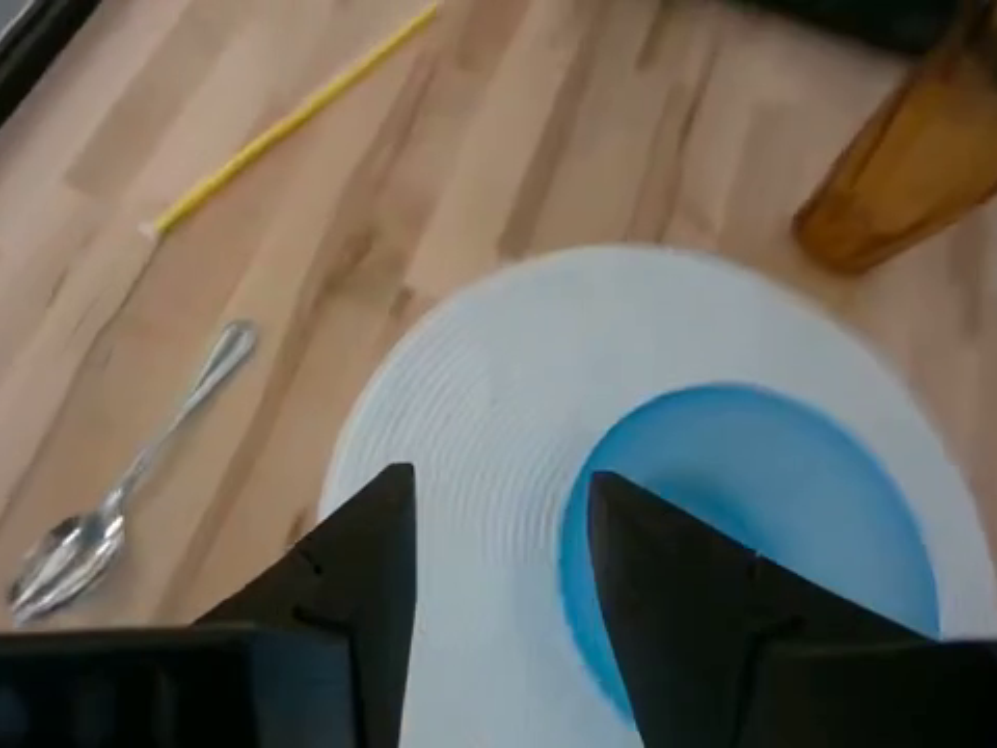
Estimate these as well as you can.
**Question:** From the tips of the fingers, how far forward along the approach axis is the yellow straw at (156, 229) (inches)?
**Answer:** 12.1 inches.

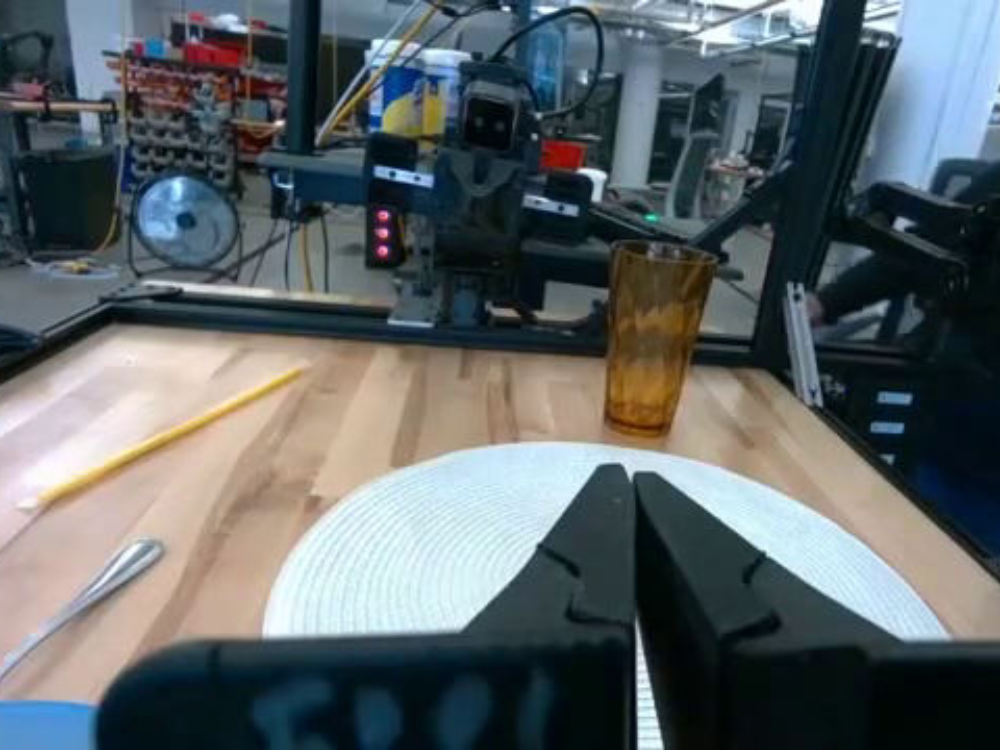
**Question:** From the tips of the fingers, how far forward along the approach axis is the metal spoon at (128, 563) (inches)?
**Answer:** 6.7 inches.

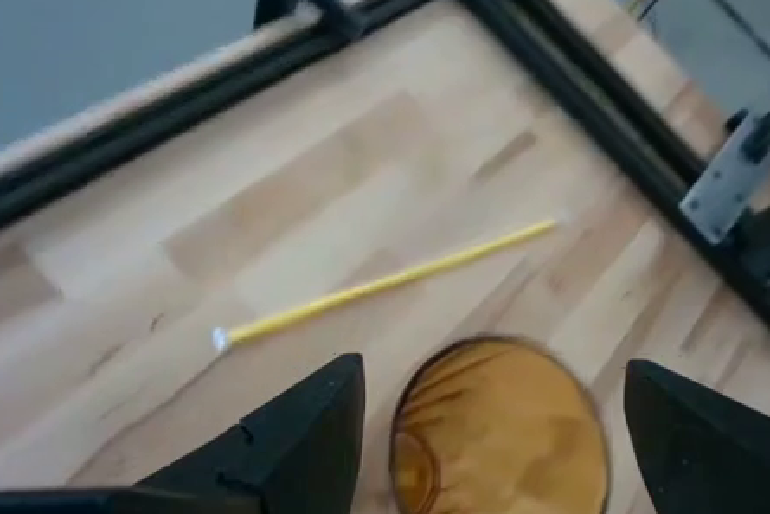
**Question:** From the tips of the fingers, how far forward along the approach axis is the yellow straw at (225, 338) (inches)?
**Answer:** 7.8 inches.

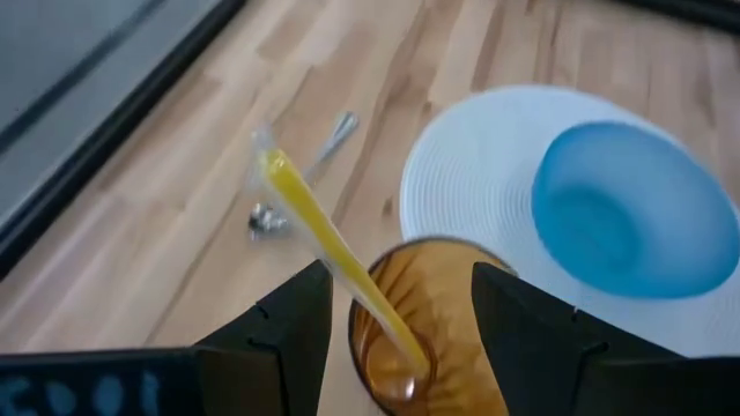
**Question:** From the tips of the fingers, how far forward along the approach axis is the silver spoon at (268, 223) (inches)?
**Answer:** 9.0 inches.

